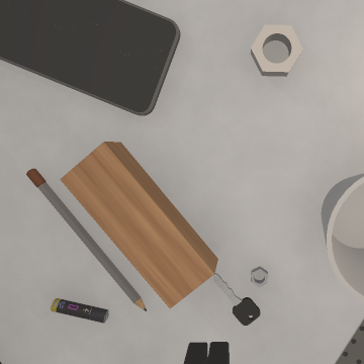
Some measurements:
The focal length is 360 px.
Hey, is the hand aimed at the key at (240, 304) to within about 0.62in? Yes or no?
no

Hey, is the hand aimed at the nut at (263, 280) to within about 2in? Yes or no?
yes

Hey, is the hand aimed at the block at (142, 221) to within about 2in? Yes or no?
no

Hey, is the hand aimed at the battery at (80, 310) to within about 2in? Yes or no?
no

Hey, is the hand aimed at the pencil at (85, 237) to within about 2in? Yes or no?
no

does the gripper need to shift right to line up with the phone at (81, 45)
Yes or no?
no

